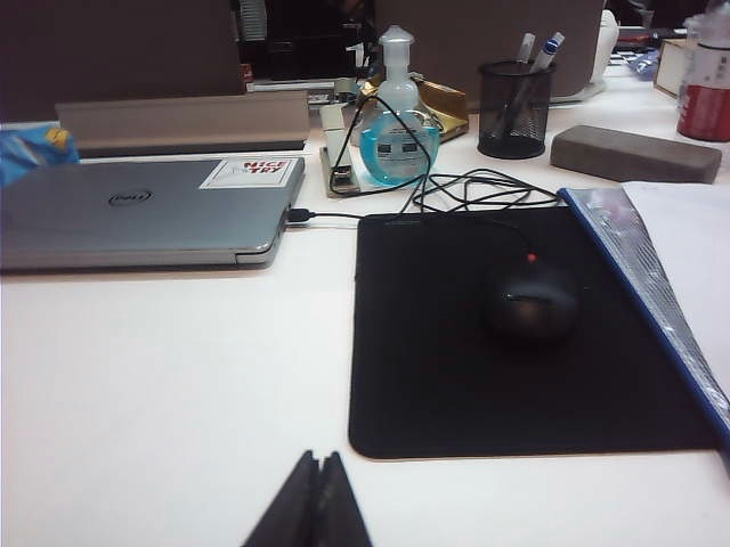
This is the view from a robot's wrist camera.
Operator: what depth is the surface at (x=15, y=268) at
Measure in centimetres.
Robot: 44.3 cm.
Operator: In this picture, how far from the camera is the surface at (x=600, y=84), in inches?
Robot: The surface at (x=600, y=84) sits about 35.1 in away.
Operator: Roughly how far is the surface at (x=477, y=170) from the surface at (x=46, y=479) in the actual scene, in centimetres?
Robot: It comes to 49.9 cm.
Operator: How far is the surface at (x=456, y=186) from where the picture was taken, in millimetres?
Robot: Estimated at 572 mm.
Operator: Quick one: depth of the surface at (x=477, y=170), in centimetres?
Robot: It's 60.5 cm away.
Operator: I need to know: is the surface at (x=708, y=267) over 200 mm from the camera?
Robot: yes
